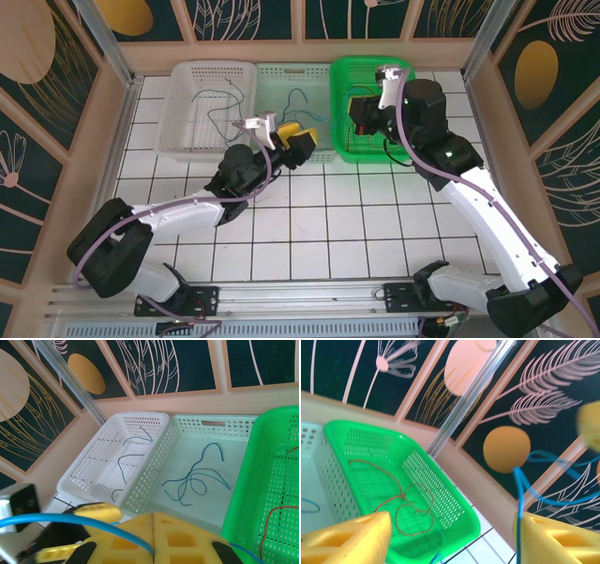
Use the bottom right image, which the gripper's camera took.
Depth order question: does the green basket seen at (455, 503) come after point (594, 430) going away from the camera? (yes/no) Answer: yes
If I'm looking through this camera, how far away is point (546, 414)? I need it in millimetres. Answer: ~623 millimetres
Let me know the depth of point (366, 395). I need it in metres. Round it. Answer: ~0.51 metres
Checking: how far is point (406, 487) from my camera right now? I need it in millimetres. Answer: ~522 millimetres
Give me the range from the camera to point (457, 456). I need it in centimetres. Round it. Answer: ~81 centimetres
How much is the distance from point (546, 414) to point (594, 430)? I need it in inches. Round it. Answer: ~22 inches
